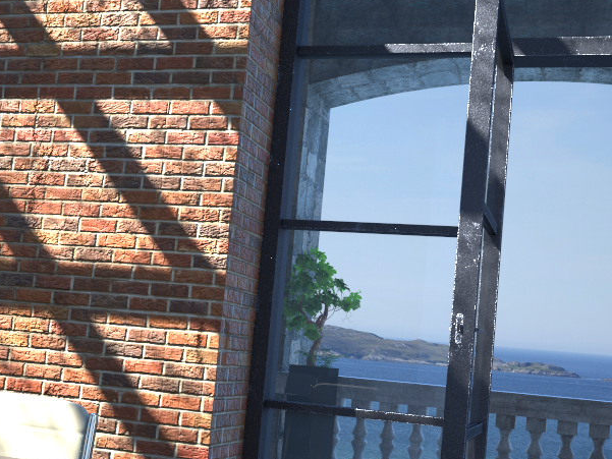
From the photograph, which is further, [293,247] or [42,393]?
[293,247]

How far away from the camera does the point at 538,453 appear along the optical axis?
22.7 feet

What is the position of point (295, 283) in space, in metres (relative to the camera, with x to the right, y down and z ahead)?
(-0.05, 0.25, 4.16)

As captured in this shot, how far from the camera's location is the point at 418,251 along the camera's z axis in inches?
158

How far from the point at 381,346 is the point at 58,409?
6.46 ft

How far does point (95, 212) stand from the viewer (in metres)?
3.97

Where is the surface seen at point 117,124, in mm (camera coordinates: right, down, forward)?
(-826, -457, 4003)

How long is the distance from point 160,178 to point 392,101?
43.8 inches

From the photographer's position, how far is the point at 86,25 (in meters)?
4.13

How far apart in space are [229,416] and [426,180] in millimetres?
1359

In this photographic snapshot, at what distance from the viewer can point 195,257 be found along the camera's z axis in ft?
12.5

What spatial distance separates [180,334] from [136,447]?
509 millimetres

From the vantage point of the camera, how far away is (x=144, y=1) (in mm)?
4064

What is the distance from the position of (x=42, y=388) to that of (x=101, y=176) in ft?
3.15

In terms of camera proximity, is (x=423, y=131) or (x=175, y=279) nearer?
(x=175, y=279)

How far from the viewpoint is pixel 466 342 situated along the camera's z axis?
10.1ft

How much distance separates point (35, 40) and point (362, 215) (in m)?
1.69

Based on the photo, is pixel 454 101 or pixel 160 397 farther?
pixel 454 101

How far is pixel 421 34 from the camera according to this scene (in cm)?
417

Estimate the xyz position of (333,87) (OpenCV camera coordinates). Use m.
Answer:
(0.13, -0.66, 4.26)

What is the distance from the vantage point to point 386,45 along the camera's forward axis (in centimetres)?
417
